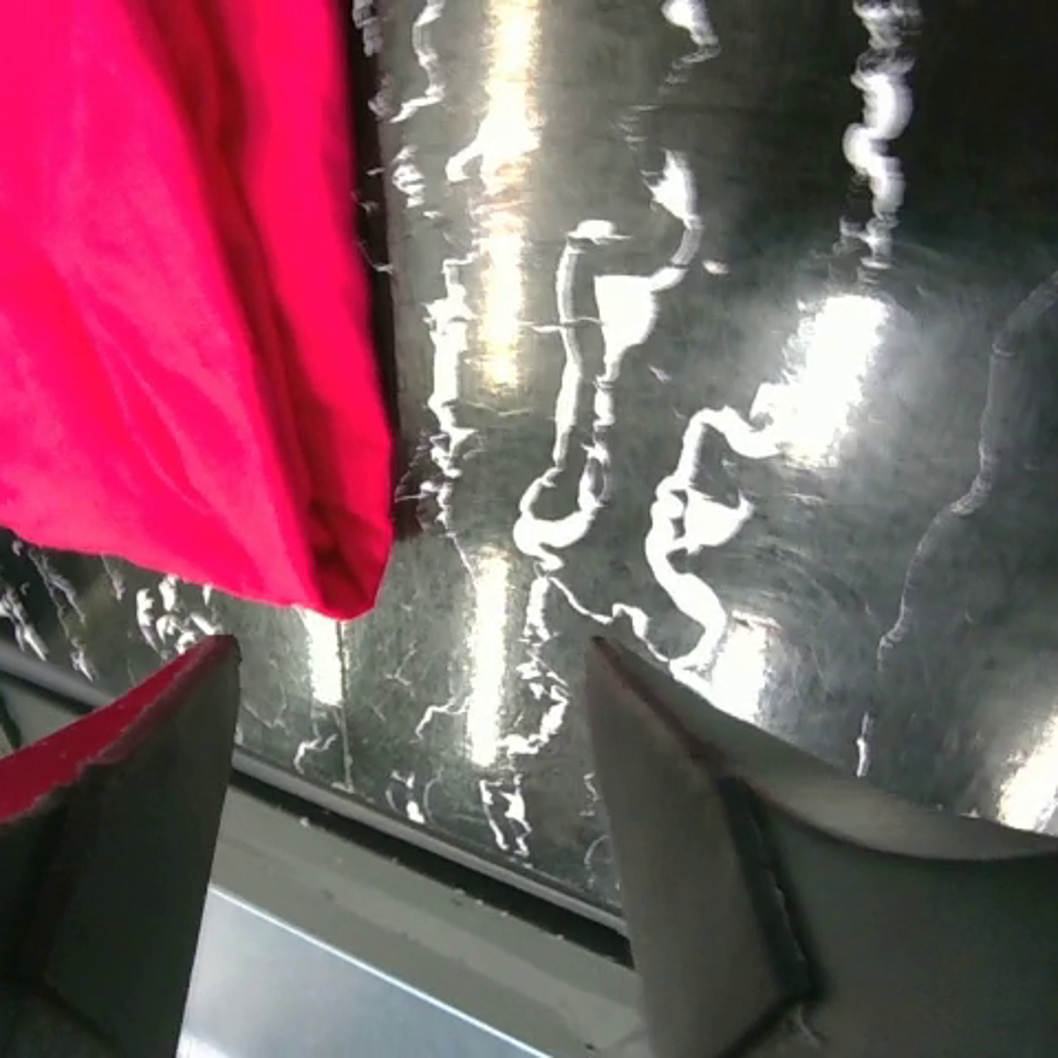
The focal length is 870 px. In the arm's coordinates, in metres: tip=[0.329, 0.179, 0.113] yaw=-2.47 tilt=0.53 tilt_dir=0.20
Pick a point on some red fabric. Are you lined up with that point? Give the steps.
Red fabric: at (84, 199)
Going straight down, the gripper lands at: (596, 397)
Gap right in the image ≈ -0.130 m
Gap up in the image ≈ 0.043 m
Image right, in the arm's axes = (cos(yaw), sin(yaw)) = (cos(-2.47), sin(-2.47)) = (-0.783, -0.622)
Image up, in the arm's axes = (-sin(yaw), cos(yaw)) = (0.622, -0.783)
Move = gap right * image right + gap up * image up = -0.130 * (-0.783, -0.622) + 0.043 * (0.622, -0.783) = (0.129, 0.047) m
Goal = tip + move = (0.329, 0.179) + (0.129, 0.047) = (0.458, 0.226) m
Length of the move = sqrt(0.129^2 + 0.047^2) = 0.137 m
Lined up (within 0.02 m)? 0.137 >= 0.02, so no
